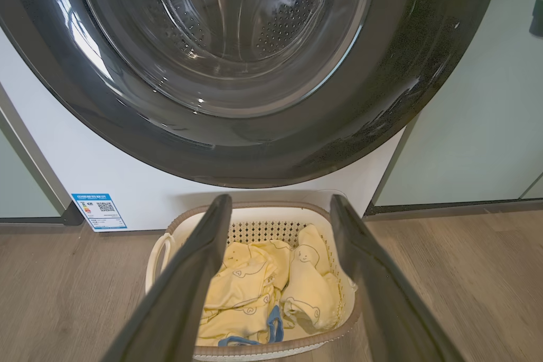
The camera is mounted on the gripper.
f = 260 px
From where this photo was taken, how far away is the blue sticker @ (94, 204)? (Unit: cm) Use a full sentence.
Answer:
The blue sticker @ (94, 204) sits 48.2 cm from the camera.
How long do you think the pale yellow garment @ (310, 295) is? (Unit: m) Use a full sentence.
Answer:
The longest measurement of the pale yellow garment @ (310, 295) is around 0.166 m.
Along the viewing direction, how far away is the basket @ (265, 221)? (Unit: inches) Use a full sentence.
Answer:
Seen from the camera, the basket @ (265, 221) lies at a depth of 19.9 in.
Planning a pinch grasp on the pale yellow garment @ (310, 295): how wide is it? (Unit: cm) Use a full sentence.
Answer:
The width across the pale yellow garment @ (310, 295) works out to 7.5 cm.
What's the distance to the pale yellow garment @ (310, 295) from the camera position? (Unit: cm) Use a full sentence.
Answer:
The pale yellow garment @ (310, 295) has a depth from the camera of 38.8 cm.
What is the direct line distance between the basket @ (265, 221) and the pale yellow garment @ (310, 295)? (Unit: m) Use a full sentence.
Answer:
The segment joining the basket @ (265, 221) and the pale yellow garment @ (310, 295) has a length of 0.163 m.
